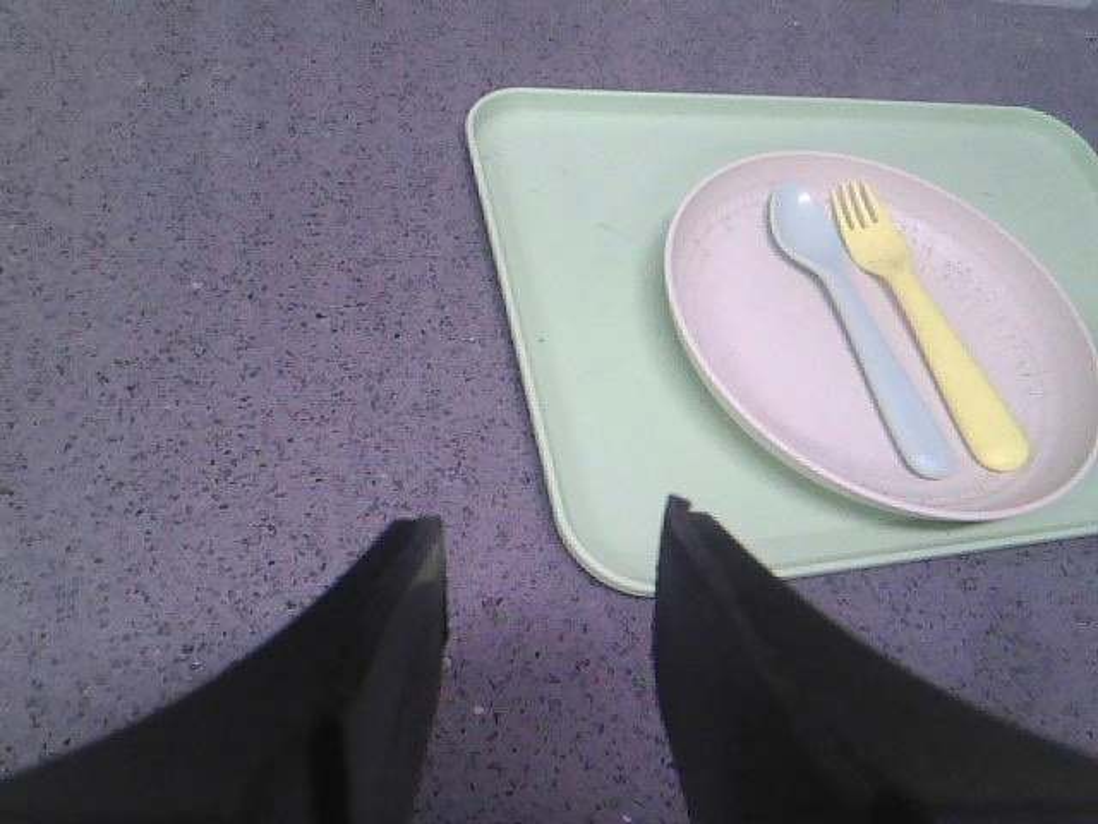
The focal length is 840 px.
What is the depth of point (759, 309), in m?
0.379
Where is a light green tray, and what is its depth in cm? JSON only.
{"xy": [585, 172], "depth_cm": 41.5}
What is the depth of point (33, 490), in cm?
27.4
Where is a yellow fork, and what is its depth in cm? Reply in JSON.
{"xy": [997, 442], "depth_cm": 34.9}
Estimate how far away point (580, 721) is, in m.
0.268
